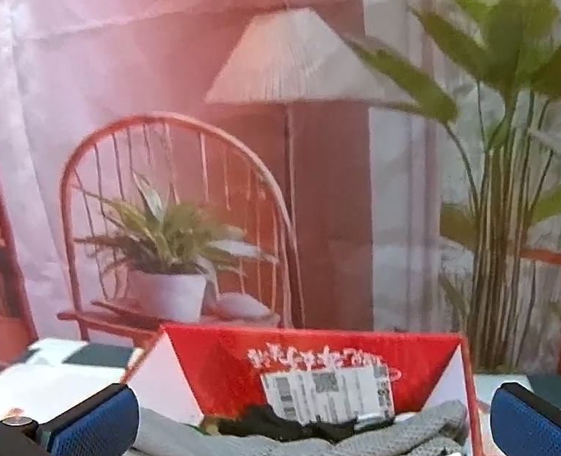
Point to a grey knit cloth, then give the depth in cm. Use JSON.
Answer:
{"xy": [297, 454], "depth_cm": 37.2}

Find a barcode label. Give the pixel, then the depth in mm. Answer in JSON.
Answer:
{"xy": [326, 392], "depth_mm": 526}

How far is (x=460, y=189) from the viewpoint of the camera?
680 millimetres

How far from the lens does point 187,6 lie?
0.698 meters

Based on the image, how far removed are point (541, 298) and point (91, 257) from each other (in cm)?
71.6

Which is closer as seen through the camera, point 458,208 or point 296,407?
point 296,407

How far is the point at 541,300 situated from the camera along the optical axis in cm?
68.3

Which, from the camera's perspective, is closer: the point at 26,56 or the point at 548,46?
the point at 548,46

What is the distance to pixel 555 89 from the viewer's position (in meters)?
0.596

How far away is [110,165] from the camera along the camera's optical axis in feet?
2.684

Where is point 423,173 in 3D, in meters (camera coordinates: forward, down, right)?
(0.689, -0.072, 0.185)

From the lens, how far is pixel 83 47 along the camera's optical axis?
76.3 centimetres

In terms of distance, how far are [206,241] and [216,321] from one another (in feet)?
0.452

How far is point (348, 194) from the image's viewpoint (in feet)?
2.393

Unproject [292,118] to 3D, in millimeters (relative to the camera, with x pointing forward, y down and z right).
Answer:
(713, -145, 15)

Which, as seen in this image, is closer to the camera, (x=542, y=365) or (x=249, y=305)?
(x=542, y=365)

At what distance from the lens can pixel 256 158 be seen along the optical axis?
748 mm

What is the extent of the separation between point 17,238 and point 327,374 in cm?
68.1

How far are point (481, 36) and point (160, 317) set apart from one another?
65.4 centimetres
